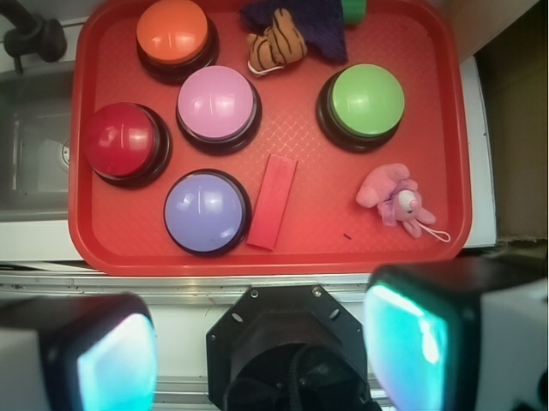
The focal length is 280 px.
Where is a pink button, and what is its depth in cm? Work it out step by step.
Position in the image: (216, 96)
Edge pixels: (177, 103), (253, 103)
Apparent size = 253 - 177 = 76 px
True size ≈ 7.1 cm
Distance = focal length * true size / apparent size = 280 * 7.1 / 76 = 26.2 cm
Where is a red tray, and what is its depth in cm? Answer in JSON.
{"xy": [330, 235], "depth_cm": 29.1}
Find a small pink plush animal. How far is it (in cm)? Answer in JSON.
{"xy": [388, 188], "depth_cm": 26.2}
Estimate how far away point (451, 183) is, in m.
0.289
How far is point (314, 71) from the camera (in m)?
0.295
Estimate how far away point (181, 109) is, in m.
0.261
